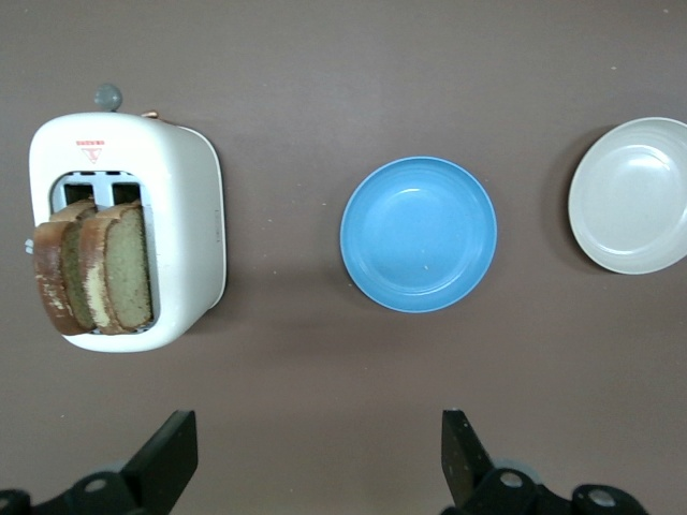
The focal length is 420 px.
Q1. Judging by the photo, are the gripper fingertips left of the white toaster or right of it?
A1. Right

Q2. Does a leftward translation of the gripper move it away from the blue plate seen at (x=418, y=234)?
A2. Yes

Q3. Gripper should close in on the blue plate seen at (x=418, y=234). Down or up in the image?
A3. Up

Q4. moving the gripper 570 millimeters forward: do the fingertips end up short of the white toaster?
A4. No

